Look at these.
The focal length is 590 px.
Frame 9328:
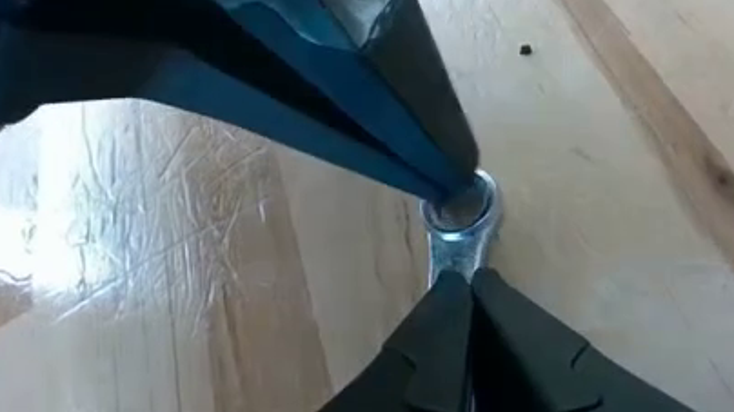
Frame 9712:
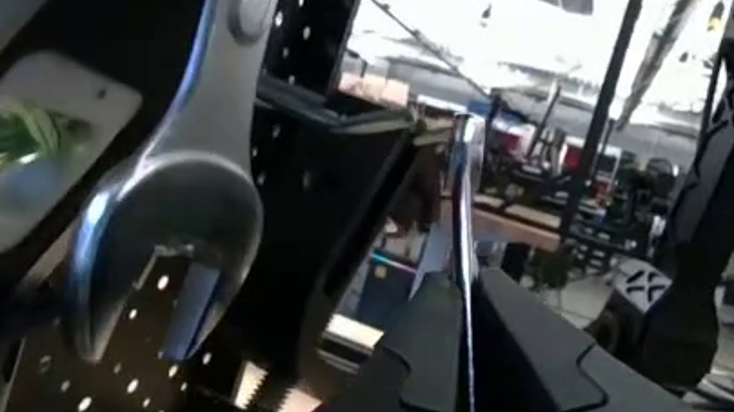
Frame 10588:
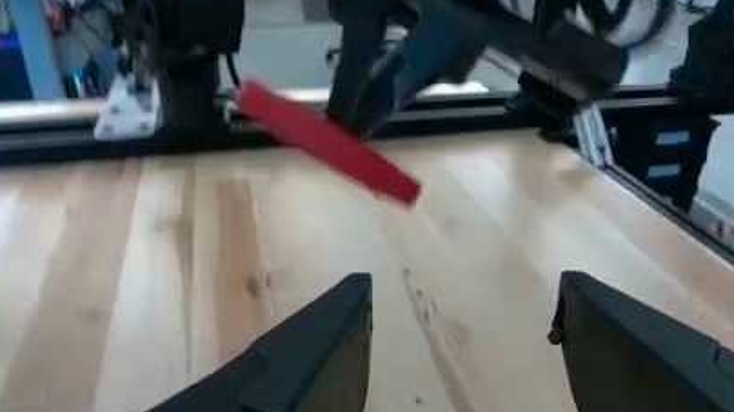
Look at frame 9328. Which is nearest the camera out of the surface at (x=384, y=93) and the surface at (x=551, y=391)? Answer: the surface at (x=551, y=391)
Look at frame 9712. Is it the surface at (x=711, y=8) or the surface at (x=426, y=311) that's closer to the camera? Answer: the surface at (x=426, y=311)
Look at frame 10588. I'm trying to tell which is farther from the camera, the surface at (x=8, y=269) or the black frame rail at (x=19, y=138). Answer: the black frame rail at (x=19, y=138)
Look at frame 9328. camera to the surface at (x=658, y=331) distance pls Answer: 81 millimetres
